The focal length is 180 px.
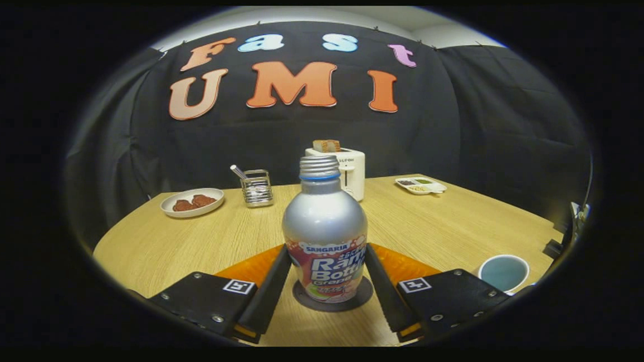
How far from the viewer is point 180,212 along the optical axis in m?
0.340

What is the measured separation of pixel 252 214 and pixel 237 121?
1.406 ft

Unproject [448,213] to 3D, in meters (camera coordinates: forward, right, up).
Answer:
(0.361, 0.309, -0.088)

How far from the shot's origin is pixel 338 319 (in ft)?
0.434

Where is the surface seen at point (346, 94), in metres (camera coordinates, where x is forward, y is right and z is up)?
(0.626, 0.093, 0.380)

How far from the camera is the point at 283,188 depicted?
603mm

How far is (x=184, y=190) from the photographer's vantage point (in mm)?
641

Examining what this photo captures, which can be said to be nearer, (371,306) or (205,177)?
(371,306)

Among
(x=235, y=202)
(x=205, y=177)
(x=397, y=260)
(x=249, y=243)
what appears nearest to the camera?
(x=397, y=260)

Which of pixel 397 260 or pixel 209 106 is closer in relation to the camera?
pixel 397 260

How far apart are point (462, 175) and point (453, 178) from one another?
0.208 feet

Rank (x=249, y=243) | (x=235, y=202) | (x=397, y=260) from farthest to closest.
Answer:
1. (x=235, y=202)
2. (x=249, y=243)
3. (x=397, y=260)

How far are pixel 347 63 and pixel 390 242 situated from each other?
0.730m

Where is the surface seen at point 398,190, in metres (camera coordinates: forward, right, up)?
(0.547, 0.243, -0.033)

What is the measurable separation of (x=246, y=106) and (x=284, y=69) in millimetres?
218

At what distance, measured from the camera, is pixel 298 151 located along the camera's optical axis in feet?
2.203

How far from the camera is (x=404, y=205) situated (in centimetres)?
42.9

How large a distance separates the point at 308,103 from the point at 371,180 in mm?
404

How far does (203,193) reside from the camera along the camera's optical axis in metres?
0.505

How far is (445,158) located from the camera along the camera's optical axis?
781mm

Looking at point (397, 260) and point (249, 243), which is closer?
point (397, 260)

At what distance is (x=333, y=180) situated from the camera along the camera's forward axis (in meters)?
0.116

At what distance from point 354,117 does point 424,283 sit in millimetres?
685
